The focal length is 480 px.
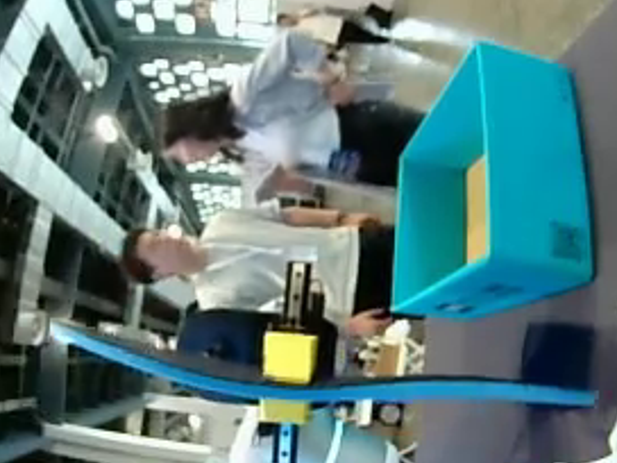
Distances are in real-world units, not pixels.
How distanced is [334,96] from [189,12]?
19.959 feet

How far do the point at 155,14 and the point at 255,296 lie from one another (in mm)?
6344

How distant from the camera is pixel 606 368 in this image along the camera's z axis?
1.368 feet

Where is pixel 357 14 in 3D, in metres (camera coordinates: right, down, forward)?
(0.632, -3.071, 6.216)

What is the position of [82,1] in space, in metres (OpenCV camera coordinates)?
(-3.246, -3.461, 5.823)

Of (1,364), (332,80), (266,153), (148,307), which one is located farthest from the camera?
(148,307)

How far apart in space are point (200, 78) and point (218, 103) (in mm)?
6666

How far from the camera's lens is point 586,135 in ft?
1.695

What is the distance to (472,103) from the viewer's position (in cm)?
67.9

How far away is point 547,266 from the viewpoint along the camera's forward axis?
468 mm

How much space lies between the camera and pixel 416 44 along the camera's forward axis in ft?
15.297

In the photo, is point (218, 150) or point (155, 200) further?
point (155, 200)

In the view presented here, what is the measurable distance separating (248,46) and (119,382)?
225.31 inches

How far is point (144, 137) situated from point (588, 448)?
8.169 meters

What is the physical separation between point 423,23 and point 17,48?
4.542 meters

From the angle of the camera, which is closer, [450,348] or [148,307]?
[450,348]

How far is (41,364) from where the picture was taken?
620.7cm

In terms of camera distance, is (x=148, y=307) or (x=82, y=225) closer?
(x=82, y=225)

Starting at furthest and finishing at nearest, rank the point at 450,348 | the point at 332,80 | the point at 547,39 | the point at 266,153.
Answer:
the point at 547,39 > the point at 266,153 > the point at 332,80 > the point at 450,348

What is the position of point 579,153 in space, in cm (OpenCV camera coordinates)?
(33.0, -10.9, 52.0)

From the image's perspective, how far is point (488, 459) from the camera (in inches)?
24.71

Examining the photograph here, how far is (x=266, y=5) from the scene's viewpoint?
6.313 m

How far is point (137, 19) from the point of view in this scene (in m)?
6.562
